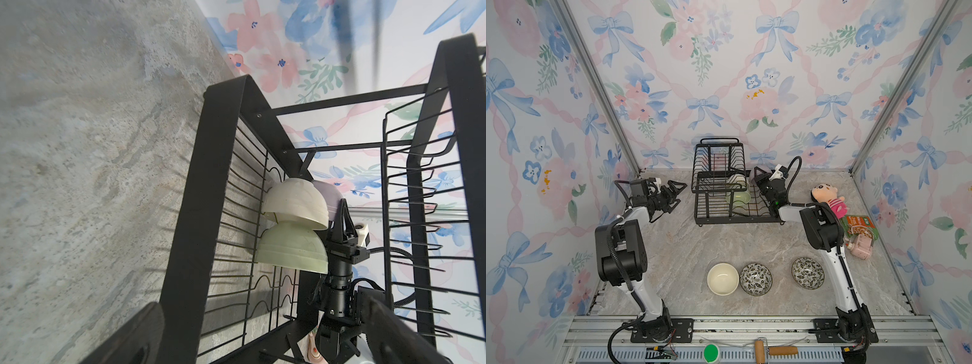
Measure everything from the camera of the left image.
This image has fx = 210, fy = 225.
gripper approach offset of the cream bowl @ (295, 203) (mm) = 199
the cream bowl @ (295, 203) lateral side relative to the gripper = right
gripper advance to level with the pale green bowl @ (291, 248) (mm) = 160
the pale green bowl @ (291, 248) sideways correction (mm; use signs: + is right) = 33
